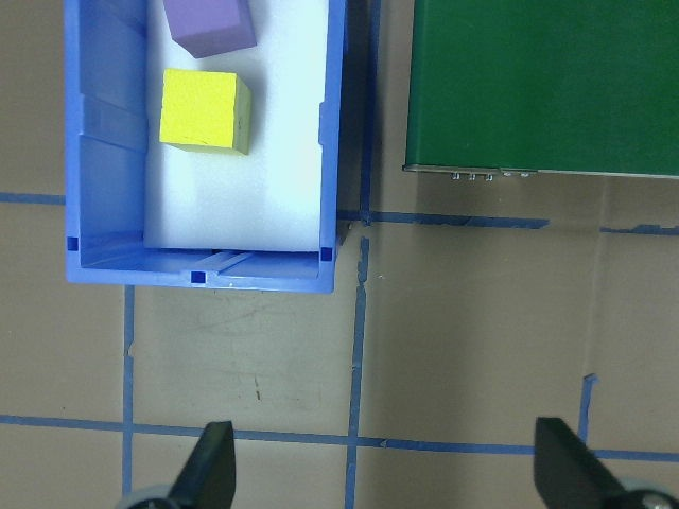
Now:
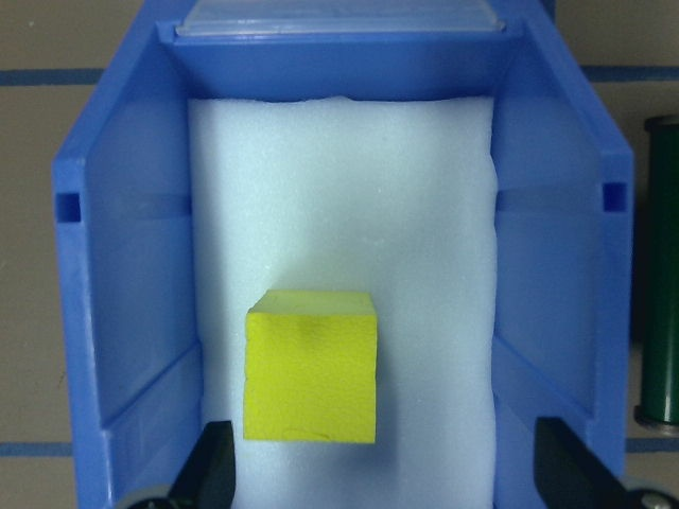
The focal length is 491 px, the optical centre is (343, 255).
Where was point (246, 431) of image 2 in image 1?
[161, 136]
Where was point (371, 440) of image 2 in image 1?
[230, 143]
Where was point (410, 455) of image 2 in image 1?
[272, 196]
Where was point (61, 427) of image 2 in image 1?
[60, 186]
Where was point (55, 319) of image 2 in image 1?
[61, 114]
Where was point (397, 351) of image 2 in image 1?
[267, 129]
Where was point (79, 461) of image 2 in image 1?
[67, 111]
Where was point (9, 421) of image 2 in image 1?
[26, 181]
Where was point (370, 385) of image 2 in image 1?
[231, 113]
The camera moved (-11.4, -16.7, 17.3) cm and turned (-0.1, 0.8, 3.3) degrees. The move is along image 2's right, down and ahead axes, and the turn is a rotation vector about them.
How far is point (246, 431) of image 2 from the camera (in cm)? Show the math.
Same point in image 1: (161, 136)
Lens distortion: small
Without the rotation = (161, 136) rotated by (0.1, -0.8, -3.3) degrees = (146, 145)
Disparity in y = 145 - 431 = -286 px
Pixels from centre = 145 - 255 = -110 px
Depth = (focal length * move down - pixels from centre * move ahead) / disparity = (491 * (-16.7) - (-110) * 17.3) / (-286) = (-8199.7 - (-1903)) / (-286) = -6296.7 / (-286) = 22.0 cm
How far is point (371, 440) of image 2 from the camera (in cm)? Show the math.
Same point in image 1: (230, 143)
Lens distortion: small
Without the rotation = (230, 143) rotated by (0.1, -0.8, -3.3) degrees = (216, 149)
Disparity in y = 149 - 440 = -291 px
Pixels from centre = 149 - 255 = -106 px
Depth = (focal length * move down - pixels from centre * move ahead) / disparity = (491 * (-16.7) - (-106) * 17.3) / (-291) = (-8199.7 - (-1833.8)) / (-291) = -6365.9 / (-291) = 21.9 cm
